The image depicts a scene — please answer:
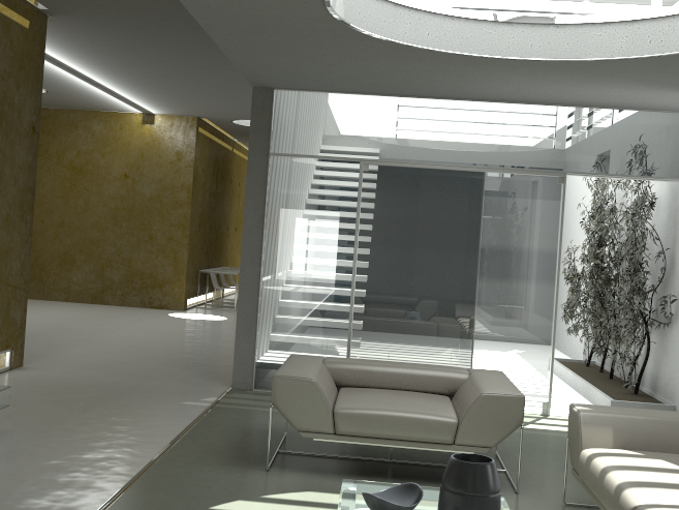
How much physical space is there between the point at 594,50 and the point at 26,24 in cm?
491

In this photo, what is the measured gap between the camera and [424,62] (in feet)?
21.5

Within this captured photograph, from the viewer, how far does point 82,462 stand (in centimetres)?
529

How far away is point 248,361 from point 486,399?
330 cm

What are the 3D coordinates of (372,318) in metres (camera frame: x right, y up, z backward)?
(0.29, -0.55, -8.09)

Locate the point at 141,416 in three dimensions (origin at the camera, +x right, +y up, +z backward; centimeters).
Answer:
(-146, -118, -670)

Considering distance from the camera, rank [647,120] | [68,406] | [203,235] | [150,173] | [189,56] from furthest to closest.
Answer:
[203,235] → [150,173] → [189,56] → [647,120] → [68,406]

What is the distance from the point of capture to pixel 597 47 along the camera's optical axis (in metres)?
6.06

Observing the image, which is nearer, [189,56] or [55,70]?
[189,56]

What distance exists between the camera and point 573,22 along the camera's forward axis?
20.1ft

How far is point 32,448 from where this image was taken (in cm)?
554

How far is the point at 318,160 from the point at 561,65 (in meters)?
2.51

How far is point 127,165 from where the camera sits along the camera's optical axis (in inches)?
608

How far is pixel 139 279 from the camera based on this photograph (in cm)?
1547

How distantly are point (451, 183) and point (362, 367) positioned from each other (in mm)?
2496

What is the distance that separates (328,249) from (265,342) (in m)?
1.00

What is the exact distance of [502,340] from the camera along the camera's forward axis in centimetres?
804

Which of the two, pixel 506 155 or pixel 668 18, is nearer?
pixel 668 18

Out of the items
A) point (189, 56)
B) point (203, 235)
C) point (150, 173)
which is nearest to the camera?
point (189, 56)

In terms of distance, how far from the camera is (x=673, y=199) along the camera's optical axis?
8572 millimetres

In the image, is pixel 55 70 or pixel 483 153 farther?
pixel 55 70

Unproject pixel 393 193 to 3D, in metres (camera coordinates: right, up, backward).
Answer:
(0.47, 0.54, -8.07)

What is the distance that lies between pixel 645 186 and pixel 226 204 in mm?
11360
